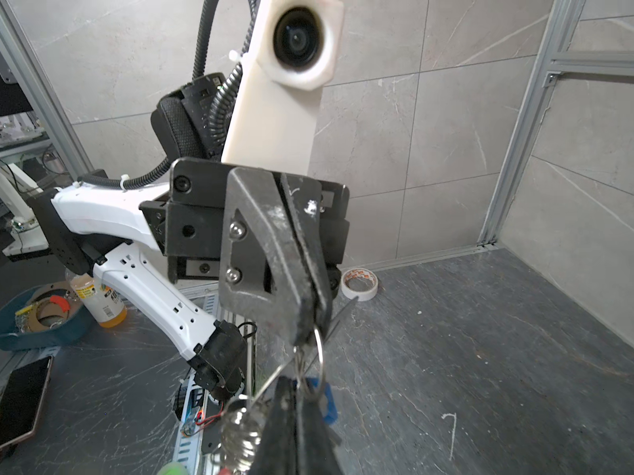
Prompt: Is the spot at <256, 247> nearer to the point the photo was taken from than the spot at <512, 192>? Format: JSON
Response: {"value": true}

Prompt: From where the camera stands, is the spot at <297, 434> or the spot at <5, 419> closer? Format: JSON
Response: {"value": "spot at <297, 434>"}

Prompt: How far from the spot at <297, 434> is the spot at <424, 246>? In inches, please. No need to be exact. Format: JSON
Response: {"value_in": 34}

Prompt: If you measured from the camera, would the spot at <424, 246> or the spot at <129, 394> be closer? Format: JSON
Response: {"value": "spot at <129, 394>"}

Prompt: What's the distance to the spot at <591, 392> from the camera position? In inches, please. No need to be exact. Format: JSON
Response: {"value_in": 19}

